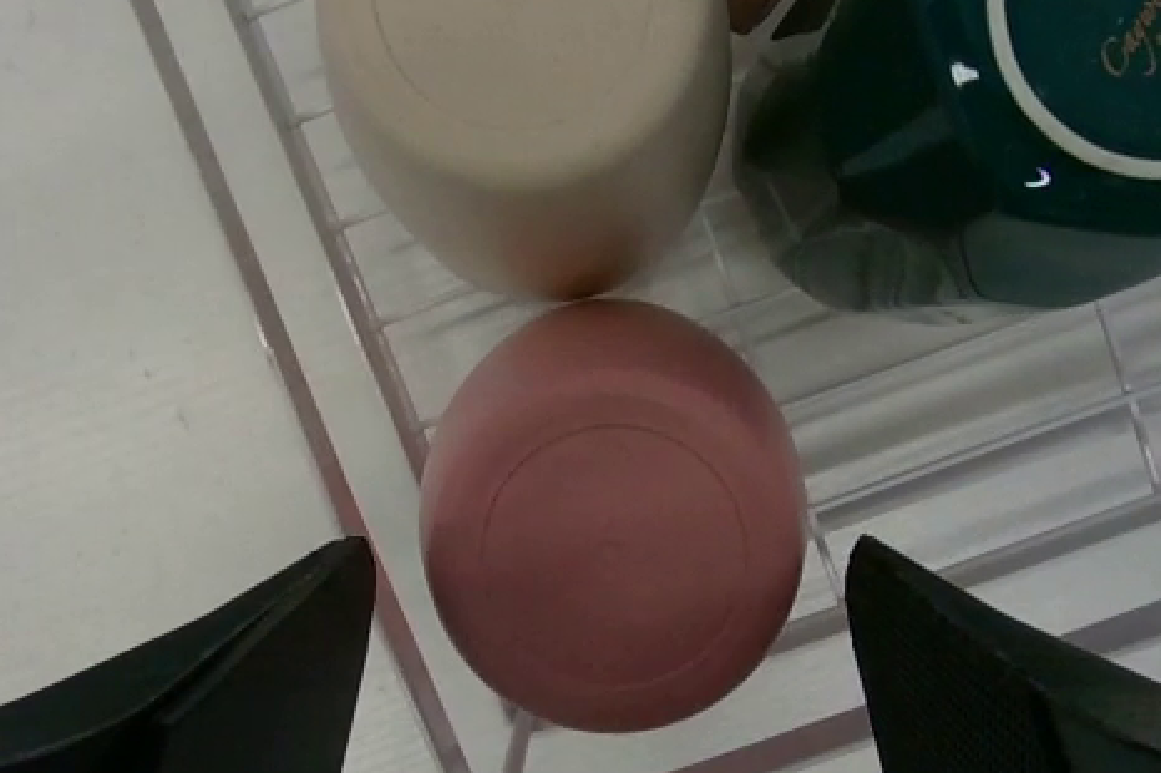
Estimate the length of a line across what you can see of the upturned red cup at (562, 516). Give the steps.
True span ≈ 5.4 cm
Endpoints: (422, 516), (803, 516)
Span in pixels = 803 - 422 = 381 px
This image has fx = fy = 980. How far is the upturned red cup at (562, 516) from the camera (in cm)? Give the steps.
Depth = focal length · true span / span in pixels = 980 · 5.4 / 381 = 13.9 cm
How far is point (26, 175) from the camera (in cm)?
27.7
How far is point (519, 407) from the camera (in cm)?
13.4
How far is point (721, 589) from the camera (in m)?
0.136
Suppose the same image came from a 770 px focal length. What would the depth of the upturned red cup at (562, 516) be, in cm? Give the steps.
Depth = focal length · true span / span in pixels = 770 · 5.4 / 381 = 10.9 cm
